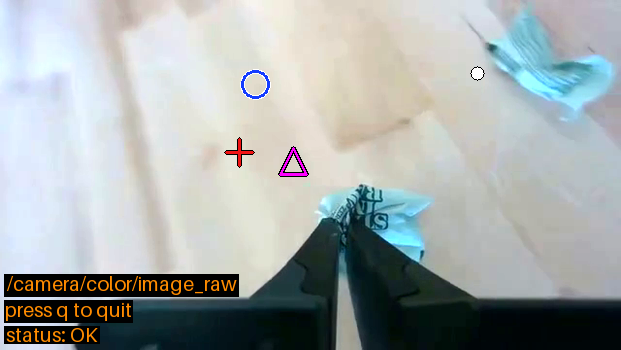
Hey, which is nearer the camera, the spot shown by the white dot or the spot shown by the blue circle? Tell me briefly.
That's the spot shown by the white dot.
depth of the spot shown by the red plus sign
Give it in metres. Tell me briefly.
0.151 metres or so.
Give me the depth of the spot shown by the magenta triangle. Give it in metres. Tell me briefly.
I'd estimate 0.142 metres.
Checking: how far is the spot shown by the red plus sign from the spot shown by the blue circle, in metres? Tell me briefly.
Somewhere around 0.037 metres.
